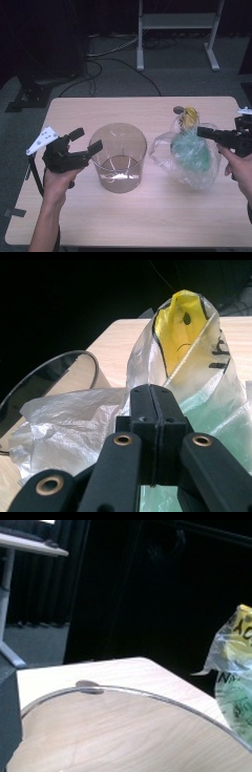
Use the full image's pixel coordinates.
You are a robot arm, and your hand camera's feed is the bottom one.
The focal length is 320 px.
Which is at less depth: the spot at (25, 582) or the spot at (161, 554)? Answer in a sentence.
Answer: That's the spot at (161, 554).
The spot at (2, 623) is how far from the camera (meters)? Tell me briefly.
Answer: Somewhere near 2.15 metres.
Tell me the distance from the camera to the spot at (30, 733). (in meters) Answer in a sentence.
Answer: I'd say 0.20 metres.
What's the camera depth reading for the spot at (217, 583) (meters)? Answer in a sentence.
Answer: I'd estimate 1.46 metres.
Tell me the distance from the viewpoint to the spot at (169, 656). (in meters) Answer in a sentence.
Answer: I'd estimate 1.63 metres.
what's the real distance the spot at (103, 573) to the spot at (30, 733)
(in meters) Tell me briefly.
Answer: ~1.57 metres
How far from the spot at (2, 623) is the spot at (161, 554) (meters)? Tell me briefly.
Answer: About 1.17 metres, straight-line.
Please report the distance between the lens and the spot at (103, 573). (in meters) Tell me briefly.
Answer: Maybe 1.70 metres.
